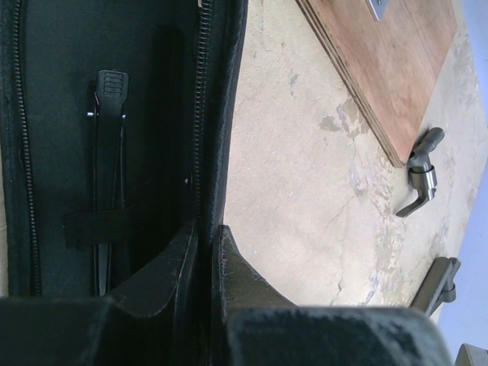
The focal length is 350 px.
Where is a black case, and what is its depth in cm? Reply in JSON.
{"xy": [153, 27], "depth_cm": 18.6}
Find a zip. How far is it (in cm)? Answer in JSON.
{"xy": [35, 280], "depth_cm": 16.2}
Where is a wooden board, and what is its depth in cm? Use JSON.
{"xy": [388, 52], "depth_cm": 34.4}
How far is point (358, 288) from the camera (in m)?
0.40
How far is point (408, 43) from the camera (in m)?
0.37
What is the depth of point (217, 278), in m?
0.09
